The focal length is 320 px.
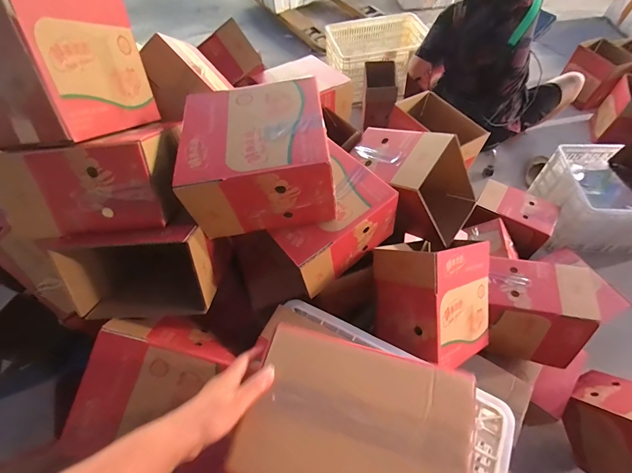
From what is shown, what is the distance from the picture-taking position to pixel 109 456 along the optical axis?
0.977ft

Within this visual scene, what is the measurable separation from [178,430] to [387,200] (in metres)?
0.554

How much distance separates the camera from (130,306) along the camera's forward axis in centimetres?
79.6

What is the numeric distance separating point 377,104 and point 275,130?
134.6 cm

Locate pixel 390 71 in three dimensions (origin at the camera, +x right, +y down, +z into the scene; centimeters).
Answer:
(42.6, -93.9, 184.0)

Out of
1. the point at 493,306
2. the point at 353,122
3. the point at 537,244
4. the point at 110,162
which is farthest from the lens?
the point at 353,122

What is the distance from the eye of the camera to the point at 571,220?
127.9 centimetres

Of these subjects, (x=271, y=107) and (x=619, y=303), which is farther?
(x=619, y=303)

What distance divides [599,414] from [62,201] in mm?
1392

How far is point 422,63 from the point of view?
1.461 meters

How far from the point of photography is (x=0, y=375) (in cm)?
107.4

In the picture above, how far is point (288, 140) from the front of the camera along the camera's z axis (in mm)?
590

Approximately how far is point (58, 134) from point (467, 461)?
787mm

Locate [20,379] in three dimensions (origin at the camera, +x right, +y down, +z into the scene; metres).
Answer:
(-1.026, 0.496, 1.120)

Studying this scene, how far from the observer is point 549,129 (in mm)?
1836

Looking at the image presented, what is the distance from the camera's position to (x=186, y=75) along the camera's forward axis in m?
0.753

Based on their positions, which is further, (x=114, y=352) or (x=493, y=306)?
(x=493, y=306)

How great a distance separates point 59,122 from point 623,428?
1437 millimetres

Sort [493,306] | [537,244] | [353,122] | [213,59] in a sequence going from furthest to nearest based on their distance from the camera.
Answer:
[353,122], [537,244], [213,59], [493,306]

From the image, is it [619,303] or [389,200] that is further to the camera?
[619,303]

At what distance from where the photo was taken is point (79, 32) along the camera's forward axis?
0.569 meters

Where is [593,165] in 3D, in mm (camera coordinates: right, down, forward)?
(1204, -310, 1404)

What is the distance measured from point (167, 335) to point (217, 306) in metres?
0.171
